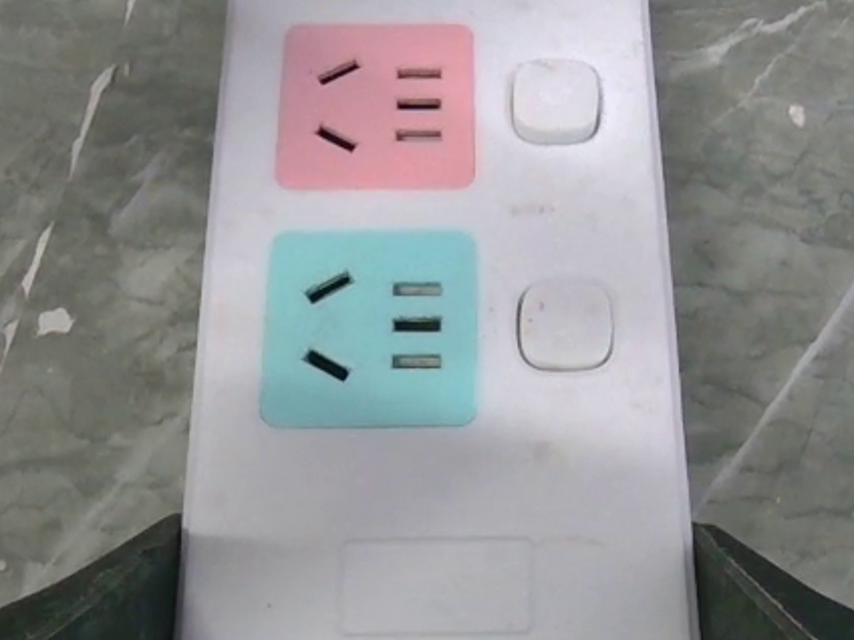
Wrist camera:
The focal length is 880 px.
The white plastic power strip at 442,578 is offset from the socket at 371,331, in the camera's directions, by 12 millimetres to the right, 37 millimetres down and 12 millimetres back.
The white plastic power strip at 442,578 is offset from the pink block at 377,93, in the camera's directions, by 13 millimetres to the right, 81 millimetres down and 25 millimetres back.
